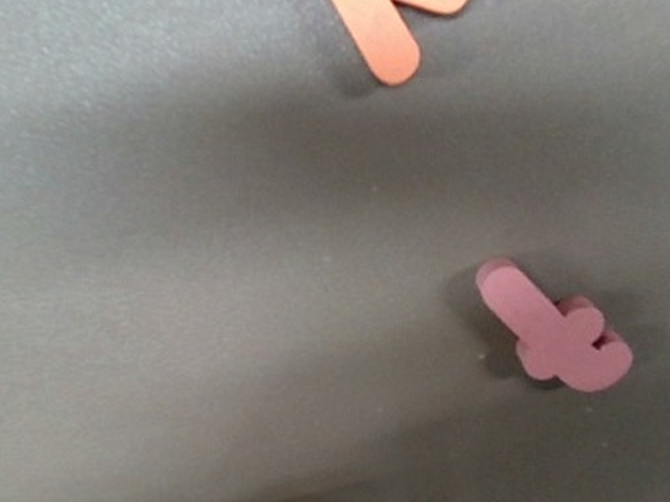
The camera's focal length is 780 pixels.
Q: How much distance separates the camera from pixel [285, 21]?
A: Its depth is about 13.4 centimetres.
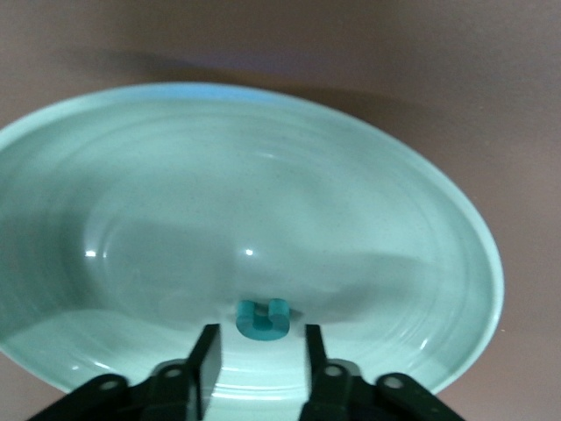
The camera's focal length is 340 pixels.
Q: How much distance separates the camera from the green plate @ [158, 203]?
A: Its depth is about 11.9 centimetres.
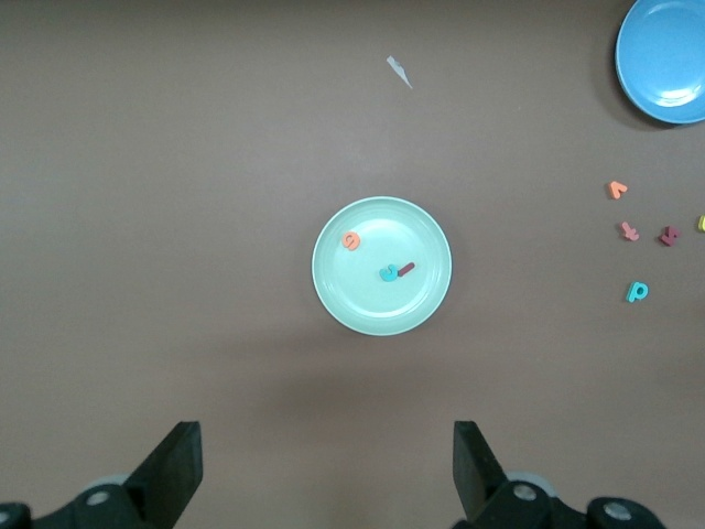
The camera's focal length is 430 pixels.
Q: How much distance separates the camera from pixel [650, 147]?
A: Its depth is about 62.4 centimetres.
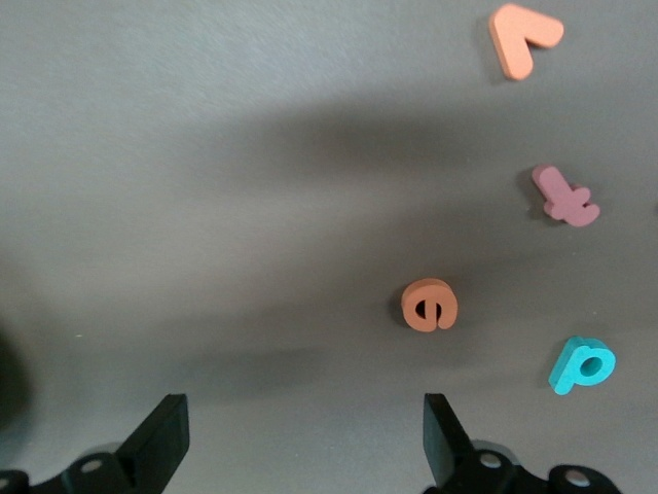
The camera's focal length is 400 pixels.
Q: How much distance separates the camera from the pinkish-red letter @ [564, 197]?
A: Its depth is about 16.5 centimetres.
